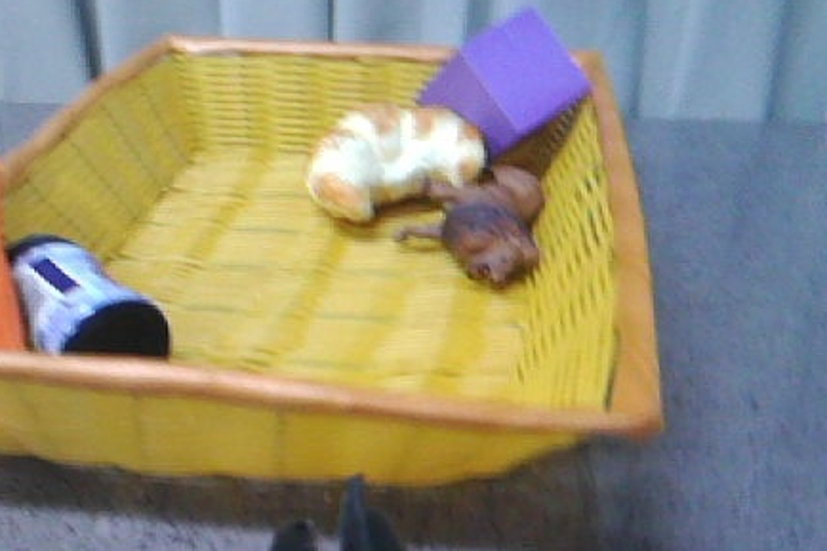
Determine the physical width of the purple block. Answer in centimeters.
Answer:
6.7
